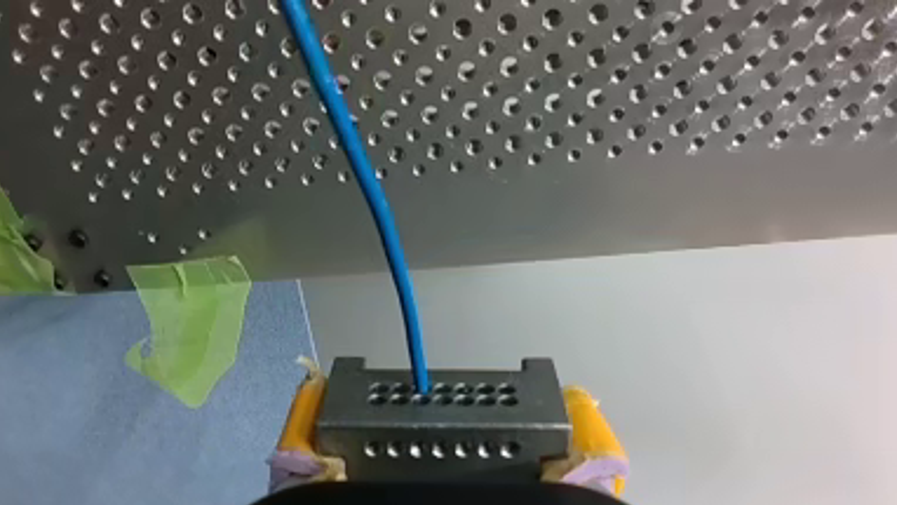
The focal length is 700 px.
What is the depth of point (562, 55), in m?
0.328
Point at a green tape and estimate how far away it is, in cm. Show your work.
Location: (191, 292)
Edges: (185, 402), (189, 261)
Span in the image = sqrt((189 - 185)^2 + (402 - 261)^2) = 141 px
Physical span ≈ 8.6 cm
Distance from the camera = focal length * physical span / span in the image = 700 * 8.6 / 141 = 42.7 cm
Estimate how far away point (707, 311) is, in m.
0.481
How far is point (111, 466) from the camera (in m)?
0.575
